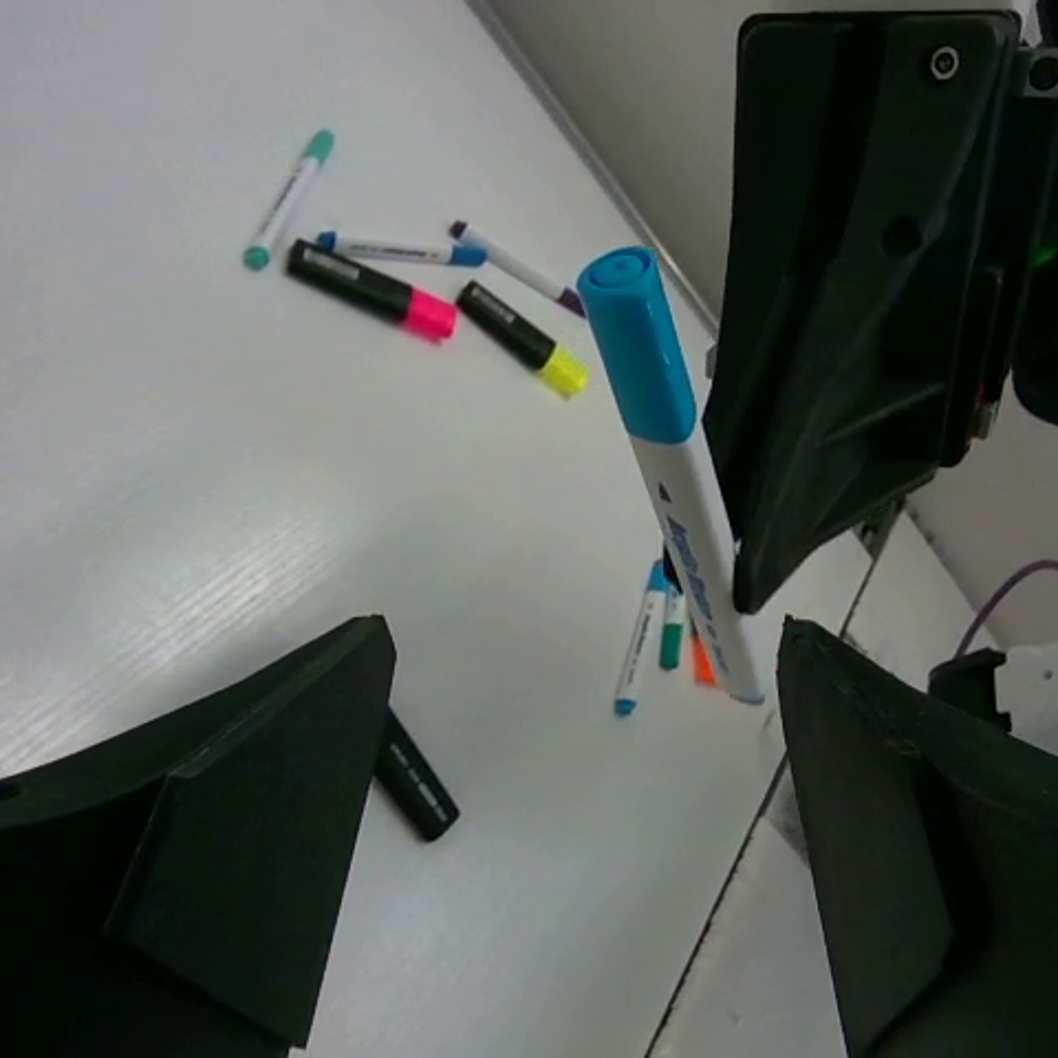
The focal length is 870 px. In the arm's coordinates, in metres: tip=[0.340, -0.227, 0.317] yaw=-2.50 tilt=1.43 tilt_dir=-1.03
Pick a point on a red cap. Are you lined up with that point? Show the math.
Red cap: at (433, 318)
Going straight down, the gripper lands at: (158, 868)
Error right in the picture ~ 0.076 m
Error up in the picture ~ 0.331 m
Picture right, in the arm's axes = (cos(yaw), sin(yaw)) = (cos(-2.50), sin(-2.50)) = (-0.801, -0.598)
Picture up, in the arm's axes = (-sin(yaw), cos(yaw)) = (0.598, -0.801)
Move = error right * picture right + error up * picture up = 0.076 * (-0.801, -0.598) + 0.331 * (0.598, -0.801) = (0.137, -0.311) m
New position = tip + move = (0.340, -0.227) + (0.137, -0.311) = (0.477, -0.538) m
Distance to move = sqrt(0.137**2 + (-0.311)**2) = 0.340 m
Lined up (within 0.02 m)? 0.340 >= 0.02, so no
